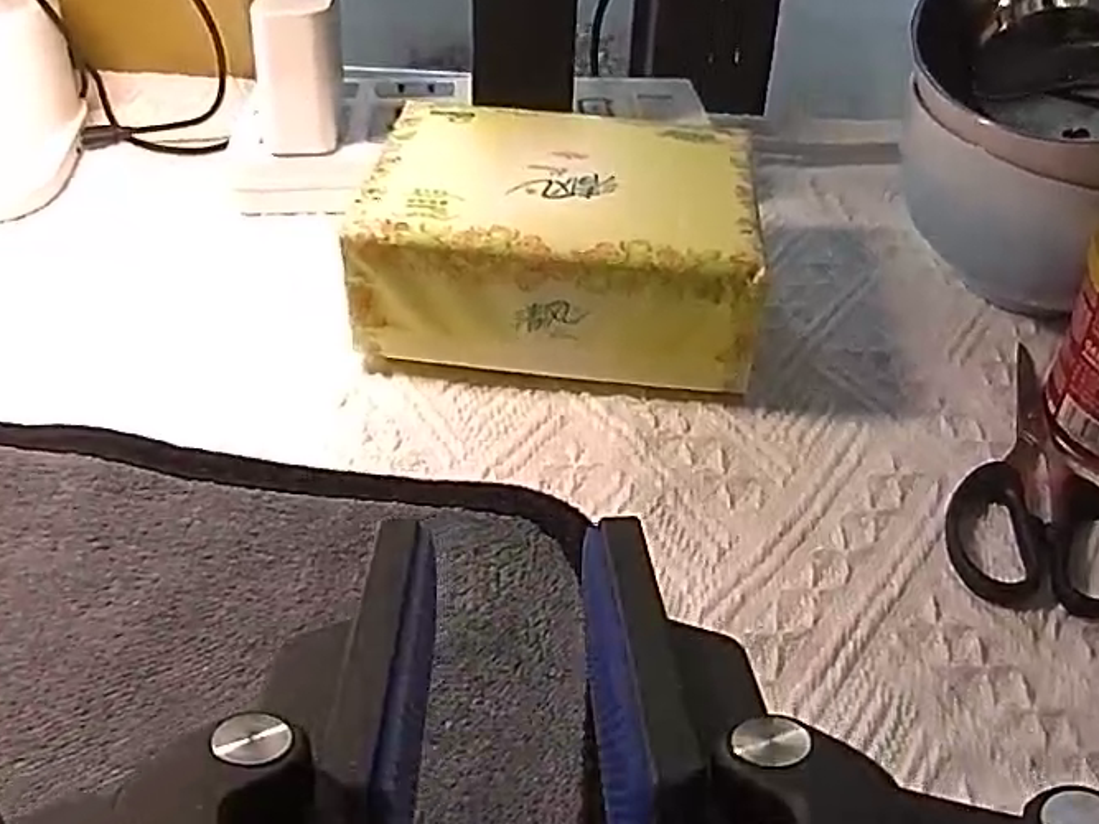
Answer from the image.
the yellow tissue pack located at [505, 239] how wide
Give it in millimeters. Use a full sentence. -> The yellow tissue pack located at [505, 239] is approximately 120 millimeters in width.
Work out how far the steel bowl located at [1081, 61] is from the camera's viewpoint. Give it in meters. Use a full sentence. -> The steel bowl located at [1081, 61] is at a depth of 0.318 meters.
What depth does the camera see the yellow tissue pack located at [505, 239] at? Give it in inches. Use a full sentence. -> From the viewpoint of this photo, the yellow tissue pack located at [505, 239] is 11.2 inches away.
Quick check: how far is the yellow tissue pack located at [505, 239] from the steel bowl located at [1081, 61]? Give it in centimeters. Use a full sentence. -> As the crow flies, the yellow tissue pack located at [505, 239] to the steel bowl located at [1081, 61] is 22.0 centimeters.
